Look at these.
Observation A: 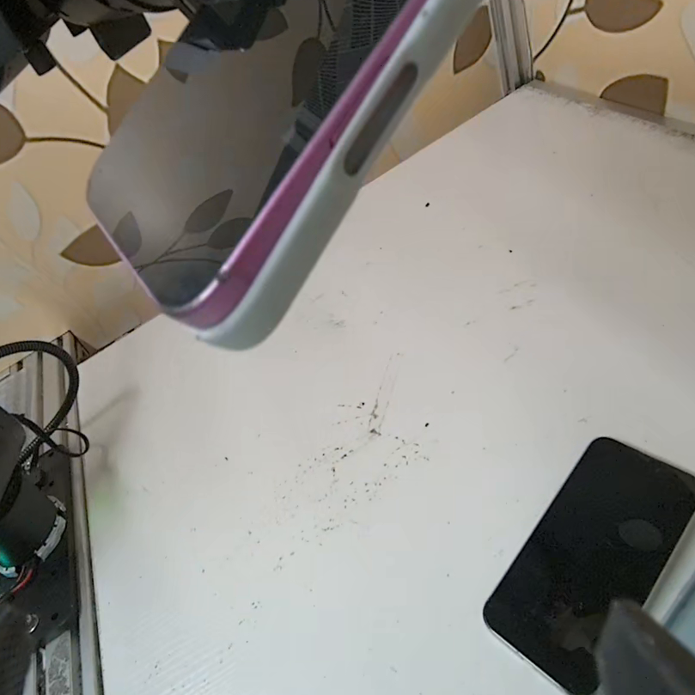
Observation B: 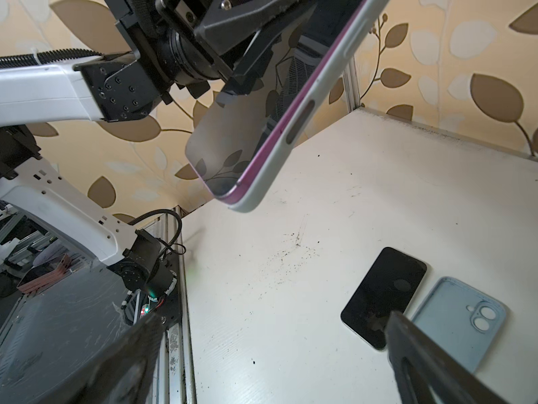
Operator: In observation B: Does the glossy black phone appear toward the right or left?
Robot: right
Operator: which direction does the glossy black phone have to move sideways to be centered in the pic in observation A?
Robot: left
